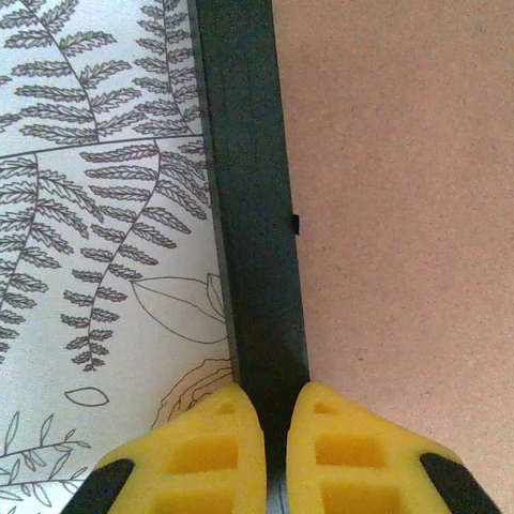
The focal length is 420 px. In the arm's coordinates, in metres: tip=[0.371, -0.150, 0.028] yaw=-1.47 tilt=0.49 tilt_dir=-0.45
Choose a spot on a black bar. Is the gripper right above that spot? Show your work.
Black bar: at (235, 45)
Going straight down, the gripper lands at: (263, 392)
Offset right in the image ~ -0.009 m
Offset up in the image ~ 0.077 m
Image right, in the arm's axes = (cos(yaw), sin(yaw)) = (cos(-1.47), sin(-1.47)) = (0.101, -0.995)
Image up, in the arm's axes = (-sin(yaw), cos(yaw)) = (0.995, 0.101)
Move = offset right * image right + offset up * image up = -0.009 * (0.101, -0.995) + 0.077 * (0.995, 0.101) = (0.076, 0.017) m
Goal = tip + move = (0.371, -0.150) + (0.076, 0.017) = (0.447, -0.133) m
Distance to move = sqrt(0.076**2 + 0.017**2) = 0.078 m
Lined up (within 0.02 m)? 0.078 >= 0.02, so no
